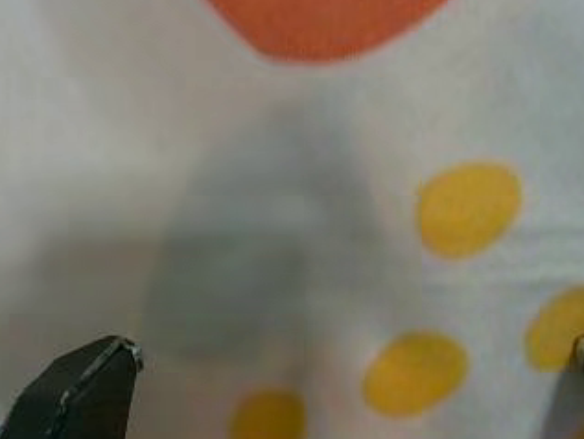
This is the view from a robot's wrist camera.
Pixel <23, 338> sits 12 centimetres from the camera.
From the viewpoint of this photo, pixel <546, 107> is 10 centimetres away.
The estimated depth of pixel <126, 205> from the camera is 11 centimetres.
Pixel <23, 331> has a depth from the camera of 12 centimetres.
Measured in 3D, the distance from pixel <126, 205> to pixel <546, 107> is 6 centimetres.
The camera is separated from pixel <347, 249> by 10 centimetres.
